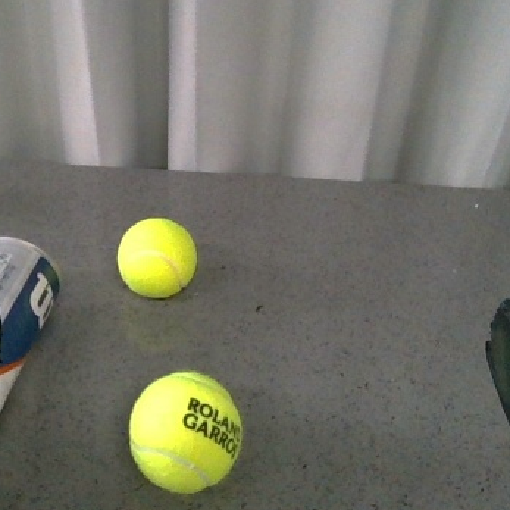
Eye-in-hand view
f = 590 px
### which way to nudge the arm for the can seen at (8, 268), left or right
left

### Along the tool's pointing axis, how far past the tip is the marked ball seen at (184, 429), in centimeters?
~13.9 centimeters

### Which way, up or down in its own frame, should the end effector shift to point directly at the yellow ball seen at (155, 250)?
down

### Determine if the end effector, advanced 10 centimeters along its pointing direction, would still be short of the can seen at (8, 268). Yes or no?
yes

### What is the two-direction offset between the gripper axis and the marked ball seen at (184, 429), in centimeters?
1.0 centimeters left, 21.7 centimeters down

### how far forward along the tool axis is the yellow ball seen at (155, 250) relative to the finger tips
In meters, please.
~0.310 meters

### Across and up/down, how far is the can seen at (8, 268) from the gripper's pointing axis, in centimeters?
13.9 centimeters left, 19.8 centimeters down

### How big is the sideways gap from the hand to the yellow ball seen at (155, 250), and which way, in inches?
1.4 inches left

